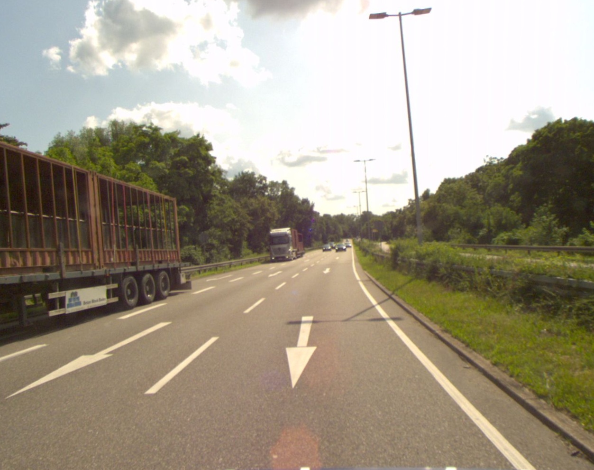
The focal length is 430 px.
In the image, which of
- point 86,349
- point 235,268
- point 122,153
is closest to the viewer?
point 86,349

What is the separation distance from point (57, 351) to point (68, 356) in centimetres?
69

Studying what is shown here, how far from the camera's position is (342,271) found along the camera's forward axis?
26.0 metres

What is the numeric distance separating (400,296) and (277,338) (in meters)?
5.09

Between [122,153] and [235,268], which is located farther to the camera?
[122,153]

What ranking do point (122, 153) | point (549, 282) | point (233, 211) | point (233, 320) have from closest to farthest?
point (549, 282) < point (233, 320) < point (122, 153) < point (233, 211)

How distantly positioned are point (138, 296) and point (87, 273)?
284 centimetres

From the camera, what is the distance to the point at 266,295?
15.4 metres

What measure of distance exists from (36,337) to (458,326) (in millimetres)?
9079

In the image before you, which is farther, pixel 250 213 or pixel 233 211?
pixel 250 213

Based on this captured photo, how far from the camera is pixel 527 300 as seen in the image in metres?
7.73

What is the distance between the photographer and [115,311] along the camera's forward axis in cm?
1361

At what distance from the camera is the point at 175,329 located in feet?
31.3

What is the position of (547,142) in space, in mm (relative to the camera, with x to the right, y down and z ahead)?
(34233, -12437, 58722)

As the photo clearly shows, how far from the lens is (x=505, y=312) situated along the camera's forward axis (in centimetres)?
776

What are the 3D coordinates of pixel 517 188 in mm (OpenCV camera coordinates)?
(32312, -6706, 62859)

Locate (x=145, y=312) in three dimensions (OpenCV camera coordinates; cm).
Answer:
(-457, 236, 1304)

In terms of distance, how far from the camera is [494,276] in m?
9.34

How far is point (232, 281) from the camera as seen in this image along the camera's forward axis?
940 inches

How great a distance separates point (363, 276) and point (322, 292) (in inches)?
249

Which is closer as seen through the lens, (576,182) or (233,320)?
(233,320)

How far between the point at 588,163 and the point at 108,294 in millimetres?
63490

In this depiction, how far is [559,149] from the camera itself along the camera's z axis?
190ft
